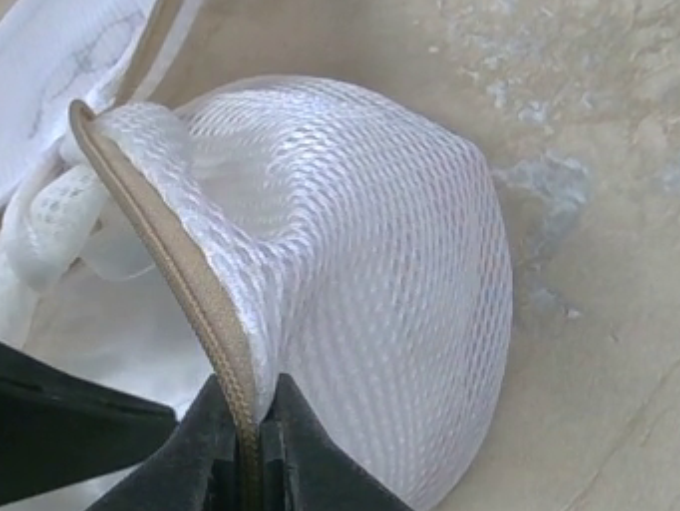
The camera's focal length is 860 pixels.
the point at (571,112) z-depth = 0.288 metres
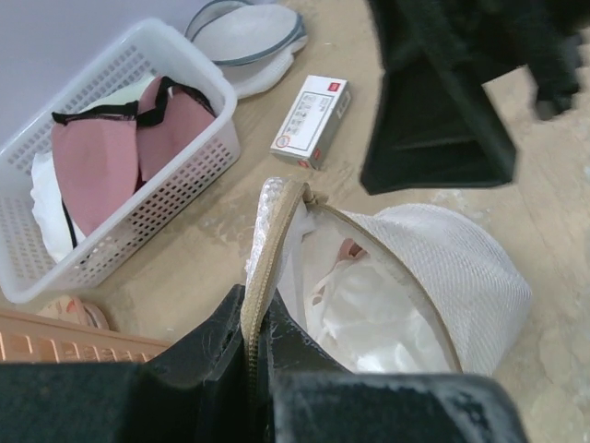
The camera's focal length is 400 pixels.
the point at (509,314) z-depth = 0.314 metres
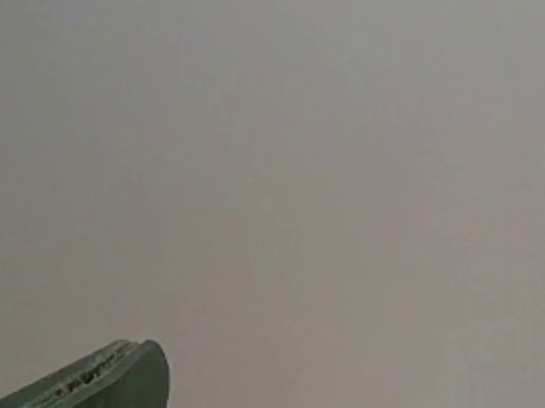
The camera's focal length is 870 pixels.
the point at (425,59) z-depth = 0.637 metres
